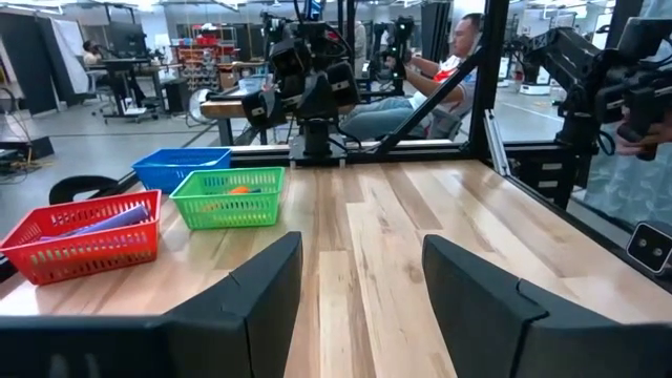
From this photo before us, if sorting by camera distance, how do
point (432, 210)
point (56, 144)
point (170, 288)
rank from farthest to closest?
1. point (56, 144)
2. point (432, 210)
3. point (170, 288)

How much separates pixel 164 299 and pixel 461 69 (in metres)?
0.66

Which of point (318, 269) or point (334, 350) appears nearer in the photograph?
point (334, 350)

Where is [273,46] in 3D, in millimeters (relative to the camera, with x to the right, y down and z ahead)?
(-102, -232, 537)

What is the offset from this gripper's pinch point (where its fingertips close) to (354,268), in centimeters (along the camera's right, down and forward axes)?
(0.9, 6.9, 29.2)

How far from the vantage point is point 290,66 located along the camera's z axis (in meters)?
0.54

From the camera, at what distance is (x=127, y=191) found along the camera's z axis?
62.7cm

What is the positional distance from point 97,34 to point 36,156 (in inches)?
61.22

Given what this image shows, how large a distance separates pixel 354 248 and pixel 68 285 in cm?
33.2

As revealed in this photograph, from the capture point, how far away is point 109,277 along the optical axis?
15.43 inches

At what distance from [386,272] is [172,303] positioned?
0.763 feet

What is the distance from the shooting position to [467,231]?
47.4cm

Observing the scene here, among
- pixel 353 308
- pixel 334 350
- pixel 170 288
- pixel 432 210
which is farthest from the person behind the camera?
pixel 432 210

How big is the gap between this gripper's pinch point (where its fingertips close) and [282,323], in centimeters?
3.9

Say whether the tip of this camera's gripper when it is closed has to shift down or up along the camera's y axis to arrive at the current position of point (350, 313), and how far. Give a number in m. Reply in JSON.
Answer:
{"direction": "down", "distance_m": 0.099}

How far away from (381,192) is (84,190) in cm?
51.3

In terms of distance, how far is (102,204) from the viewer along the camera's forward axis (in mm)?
460

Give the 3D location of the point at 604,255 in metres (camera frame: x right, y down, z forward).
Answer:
(0.326, 0.077, 0.413)

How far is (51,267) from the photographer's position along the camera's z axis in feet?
1.23

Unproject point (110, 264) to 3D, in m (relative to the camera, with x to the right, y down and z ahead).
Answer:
(-0.270, 0.084, 0.400)

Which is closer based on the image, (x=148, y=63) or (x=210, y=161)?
(x=210, y=161)

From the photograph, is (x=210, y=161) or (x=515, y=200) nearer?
(x=515, y=200)

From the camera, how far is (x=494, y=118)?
0.72 metres

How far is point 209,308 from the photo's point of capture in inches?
2.35

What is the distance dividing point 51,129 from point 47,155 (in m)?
1.12

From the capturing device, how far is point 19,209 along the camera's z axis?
7.517 feet

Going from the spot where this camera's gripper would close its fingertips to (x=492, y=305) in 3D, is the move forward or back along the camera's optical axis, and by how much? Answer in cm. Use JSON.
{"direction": "back", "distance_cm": 4.0}
